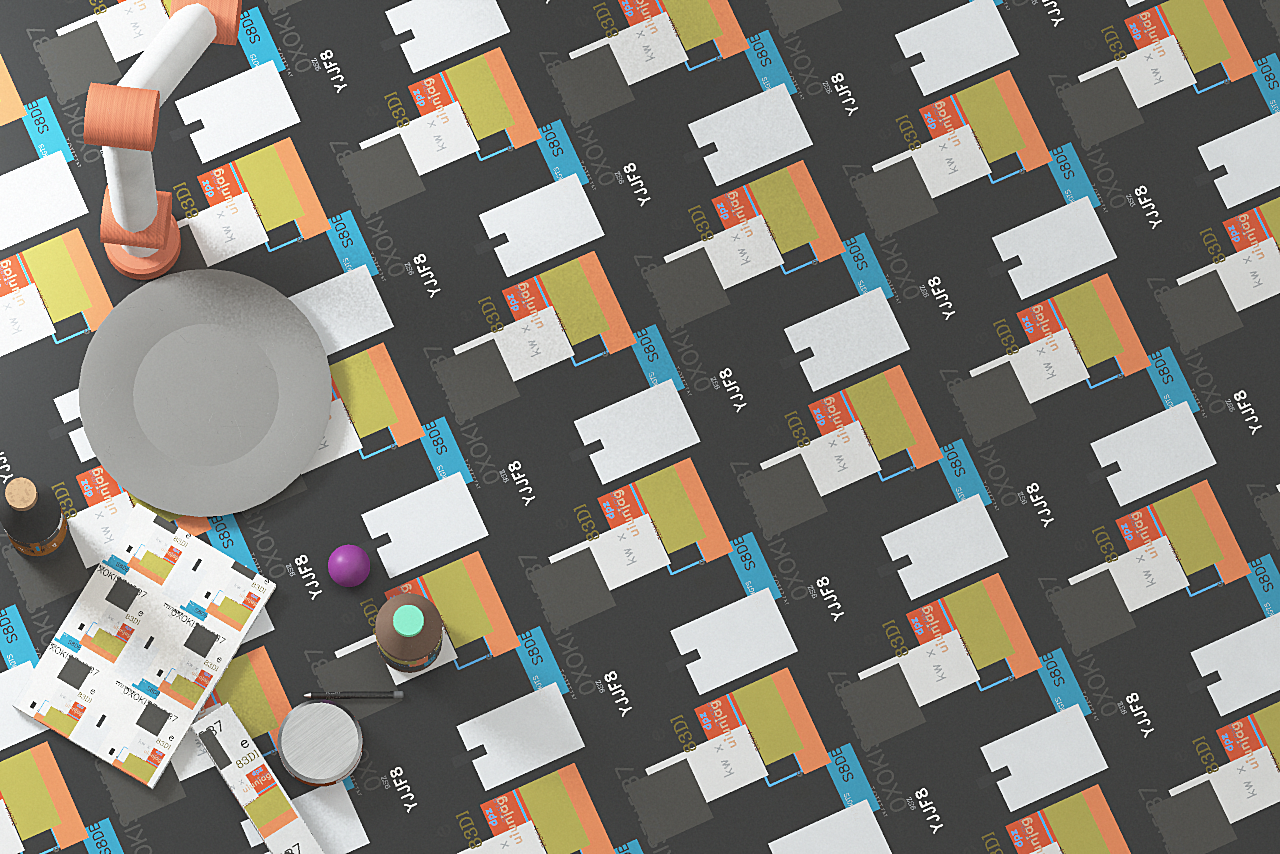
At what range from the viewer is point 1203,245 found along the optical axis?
16.534 feet

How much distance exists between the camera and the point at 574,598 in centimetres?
494.3

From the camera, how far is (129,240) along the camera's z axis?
15.962 ft

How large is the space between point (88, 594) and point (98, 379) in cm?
22.2

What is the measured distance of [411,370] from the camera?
196.12 inches

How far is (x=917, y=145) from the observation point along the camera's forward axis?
5048 millimetres

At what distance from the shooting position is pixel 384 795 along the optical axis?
4.897m

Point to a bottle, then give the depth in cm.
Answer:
(34, 520), 476.5 cm

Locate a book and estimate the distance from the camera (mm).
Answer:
(144, 646), 4902 mm

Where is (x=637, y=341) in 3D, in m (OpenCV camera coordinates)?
(-0.003, -0.088, 4.997)

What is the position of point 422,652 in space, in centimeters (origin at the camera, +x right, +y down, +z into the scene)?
(-21.6, 22.4, 482.7)

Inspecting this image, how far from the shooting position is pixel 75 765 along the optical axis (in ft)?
16.045

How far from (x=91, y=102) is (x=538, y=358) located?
2.049ft

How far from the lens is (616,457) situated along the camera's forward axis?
16.314 ft

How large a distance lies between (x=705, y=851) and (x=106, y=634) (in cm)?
64.1

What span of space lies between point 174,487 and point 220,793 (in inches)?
12.37
